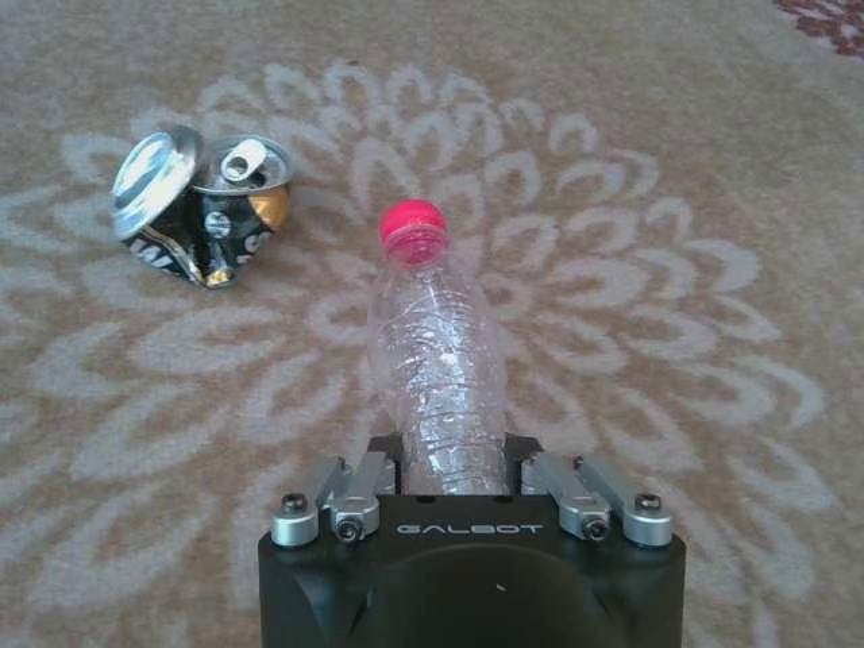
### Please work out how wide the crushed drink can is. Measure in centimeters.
8.5 cm

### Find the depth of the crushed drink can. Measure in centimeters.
24.7 cm

